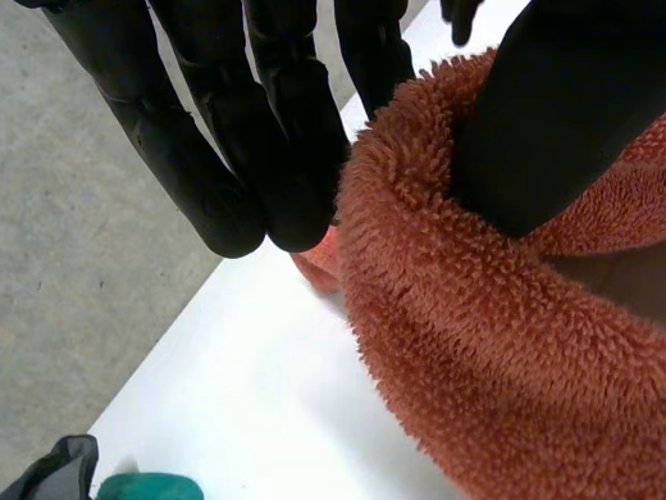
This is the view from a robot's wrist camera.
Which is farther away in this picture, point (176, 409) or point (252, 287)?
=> point (252, 287)
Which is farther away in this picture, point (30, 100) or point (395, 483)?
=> point (30, 100)
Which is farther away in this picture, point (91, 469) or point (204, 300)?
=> point (204, 300)
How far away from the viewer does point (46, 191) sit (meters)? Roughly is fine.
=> 0.60 meters
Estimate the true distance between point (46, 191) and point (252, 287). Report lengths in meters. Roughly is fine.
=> 0.28 meters
